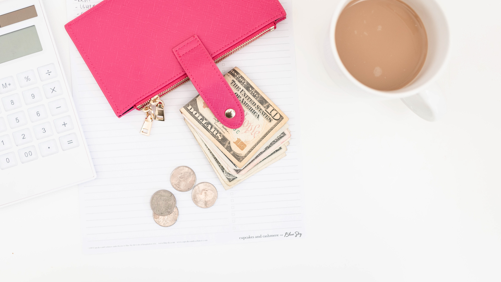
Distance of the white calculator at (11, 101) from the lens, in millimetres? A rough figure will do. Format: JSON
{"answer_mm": 364}
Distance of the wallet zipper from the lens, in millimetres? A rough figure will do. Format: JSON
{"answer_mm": 367}
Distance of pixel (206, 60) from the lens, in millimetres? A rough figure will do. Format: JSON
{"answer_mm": 349}
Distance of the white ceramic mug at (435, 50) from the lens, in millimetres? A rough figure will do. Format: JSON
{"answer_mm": 305}
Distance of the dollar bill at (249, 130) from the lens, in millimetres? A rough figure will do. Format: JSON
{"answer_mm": 356}
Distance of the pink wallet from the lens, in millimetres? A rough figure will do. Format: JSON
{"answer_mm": 356}
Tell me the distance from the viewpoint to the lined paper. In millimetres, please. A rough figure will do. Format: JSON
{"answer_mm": 378}
